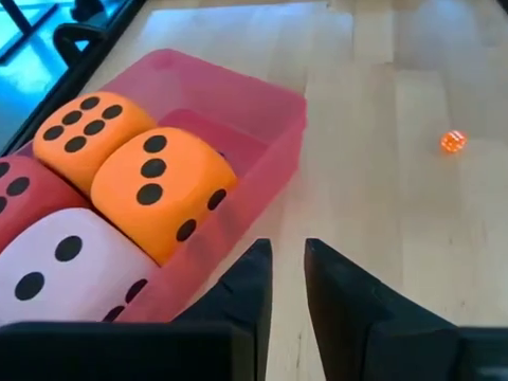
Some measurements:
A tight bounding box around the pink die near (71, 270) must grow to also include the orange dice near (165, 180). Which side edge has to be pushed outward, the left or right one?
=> right
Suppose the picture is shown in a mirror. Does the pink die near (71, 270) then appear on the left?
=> no
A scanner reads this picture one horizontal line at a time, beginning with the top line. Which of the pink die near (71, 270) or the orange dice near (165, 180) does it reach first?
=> the orange dice
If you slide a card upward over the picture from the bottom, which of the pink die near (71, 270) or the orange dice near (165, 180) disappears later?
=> the orange dice
